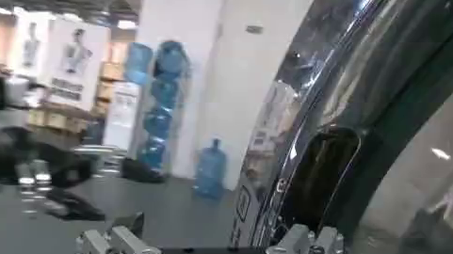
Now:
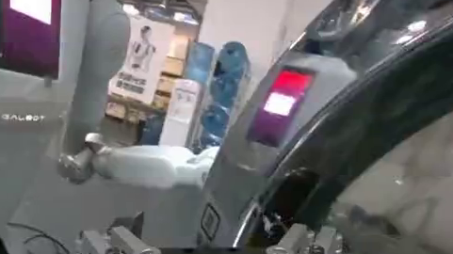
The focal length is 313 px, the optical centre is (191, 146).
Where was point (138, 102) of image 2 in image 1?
[77, 109]
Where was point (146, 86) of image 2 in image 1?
[83, 92]
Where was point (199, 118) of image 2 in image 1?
[141, 121]
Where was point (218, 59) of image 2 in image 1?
[156, 59]
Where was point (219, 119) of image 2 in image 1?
[162, 120]
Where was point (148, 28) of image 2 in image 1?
[81, 31]
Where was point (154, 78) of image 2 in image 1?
[92, 83]
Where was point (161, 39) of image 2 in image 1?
[95, 41]
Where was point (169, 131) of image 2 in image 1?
[112, 137]
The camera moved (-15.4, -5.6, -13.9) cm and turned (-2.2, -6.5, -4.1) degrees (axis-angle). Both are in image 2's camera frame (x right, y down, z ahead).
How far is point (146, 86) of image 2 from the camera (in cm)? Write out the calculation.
In image 1: (83, 92)
Lens distortion: small
With the camera's turn undone = (83, 92) rotated by (2.2, 6.5, 4.1) degrees = (125, 75)
Parallax in x = 125 - 146 = -21 px
Pixels from centre = 125 - 191 = -66 px
Depth = (focal length · move right - pixels from centre · move ahead) / parallax = (313 · (-15.4) - (-66) · (-13.9)) / (-21) = (-4820.2 - 917.4) / (-21) = -5737.6 / (-21) = 273.2 cm
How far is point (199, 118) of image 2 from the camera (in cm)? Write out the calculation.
In image 1: (141, 121)
Lens distortion: small
With the camera's turn undone = (141, 121) rotated by (2.2, 6.5, 4.1) degrees = (179, 107)
Parallax in x = 179 - 199 = -20 px
Pixels from centre = 179 - 191 = -12 px
Depth = (focal length · move right - pixels from centre · move ahead) / parallax = (313 · (-15.4) - (-12) · (-13.9)) / (-20) = (-4820.2 - 166.8) / (-20) = -4987 / (-20) = 249.3 cm
